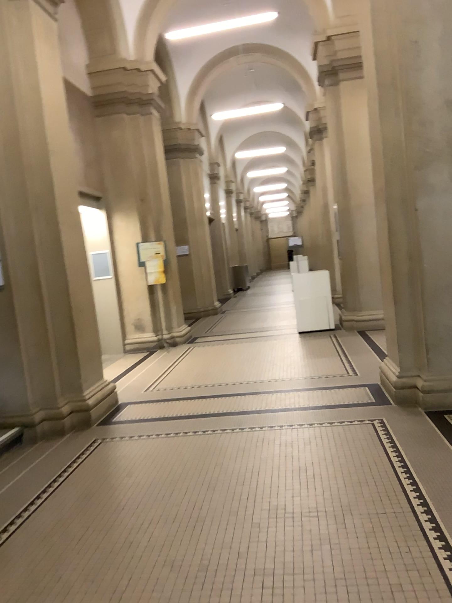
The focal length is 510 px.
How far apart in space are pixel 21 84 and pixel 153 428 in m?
3.27

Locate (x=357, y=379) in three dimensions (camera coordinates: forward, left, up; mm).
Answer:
(4984, -1289, -782)

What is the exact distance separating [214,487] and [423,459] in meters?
1.33

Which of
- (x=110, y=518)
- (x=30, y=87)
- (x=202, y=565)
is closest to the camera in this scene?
(x=202, y=565)

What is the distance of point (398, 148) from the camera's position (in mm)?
4152

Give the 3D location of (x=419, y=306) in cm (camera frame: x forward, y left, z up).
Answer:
(429, -163, -5)

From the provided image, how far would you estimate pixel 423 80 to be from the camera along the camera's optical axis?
3.98 metres

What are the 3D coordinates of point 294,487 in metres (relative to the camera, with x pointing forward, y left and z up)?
(3.02, -0.40, -1.12)

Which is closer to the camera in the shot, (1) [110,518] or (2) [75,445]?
(1) [110,518]

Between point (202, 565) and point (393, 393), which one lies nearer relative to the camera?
point (202, 565)

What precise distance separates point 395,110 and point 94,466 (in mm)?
3659

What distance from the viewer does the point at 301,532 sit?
2541mm

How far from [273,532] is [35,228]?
334cm

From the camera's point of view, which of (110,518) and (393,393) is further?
(393,393)

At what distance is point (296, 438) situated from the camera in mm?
3807

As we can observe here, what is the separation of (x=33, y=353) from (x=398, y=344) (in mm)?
3248

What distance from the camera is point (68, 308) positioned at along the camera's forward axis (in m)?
4.78

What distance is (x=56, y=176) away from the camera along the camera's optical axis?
4.65 meters

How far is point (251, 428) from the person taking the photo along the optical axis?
413 centimetres

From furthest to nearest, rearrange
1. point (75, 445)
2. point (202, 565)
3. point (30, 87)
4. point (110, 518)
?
point (30, 87)
point (75, 445)
point (110, 518)
point (202, 565)

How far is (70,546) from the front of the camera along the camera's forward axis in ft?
8.75

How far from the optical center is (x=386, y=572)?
2.17 m

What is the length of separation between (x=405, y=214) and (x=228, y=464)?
242 centimetres
